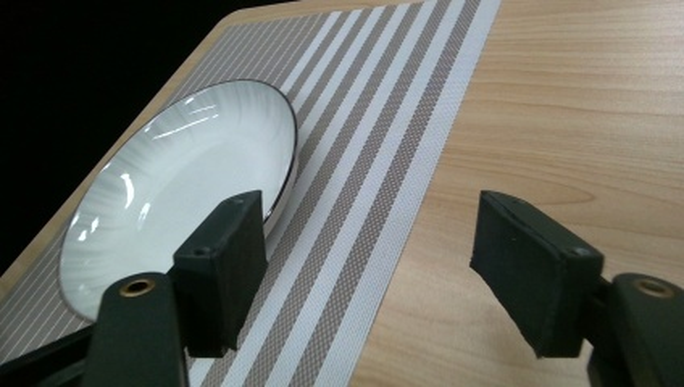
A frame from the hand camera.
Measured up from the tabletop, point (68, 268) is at 0.03 meters.
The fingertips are 0.06 meters off the tabletop.
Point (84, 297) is 0.03 meters above the tabletop.
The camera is 0.16 meters above the tabletop.
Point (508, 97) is 0.00 meters above the tabletop.
